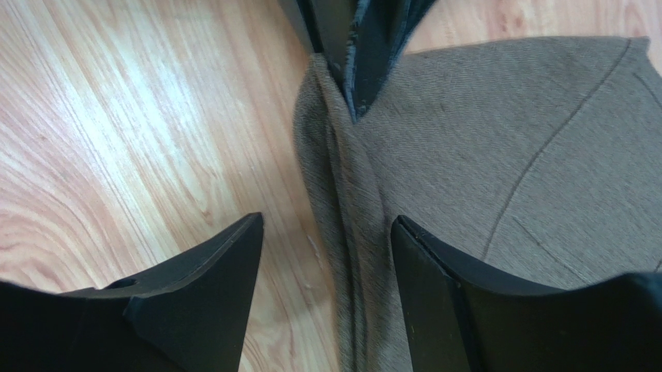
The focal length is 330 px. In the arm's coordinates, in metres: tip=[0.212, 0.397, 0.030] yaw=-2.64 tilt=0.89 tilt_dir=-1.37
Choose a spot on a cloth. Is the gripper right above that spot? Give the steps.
Cloth: pixel (502, 146)
Going straight down, the gripper lands at: (319, 220)
Gap right in the picture ~ 0.109 m
Gap up in the picture ~ 0.037 m
Picture right, in the arm's axes = (cos(yaw), sin(yaw)) = (cos(-2.64), sin(-2.64)) = (-0.877, -0.481)
Picture up, in the arm's axes = (-sin(yaw), cos(yaw)) = (0.481, -0.877)
Move = gap right * picture right + gap up * picture up = 0.109 * (-0.877, -0.481) + 0.037 * (0.481, -0.877) = (-0.078, -0.085) m
Target = tip + move = (0.212, 0.397) + (-0.078, -0.085) = (0.134, 0.312) m
Length of the move = sqrt((-0.078)**2 + (-0.085)**2) = 0.115 m
Lined up (within 0.02 m)? 0.115 >= 0.02, so no
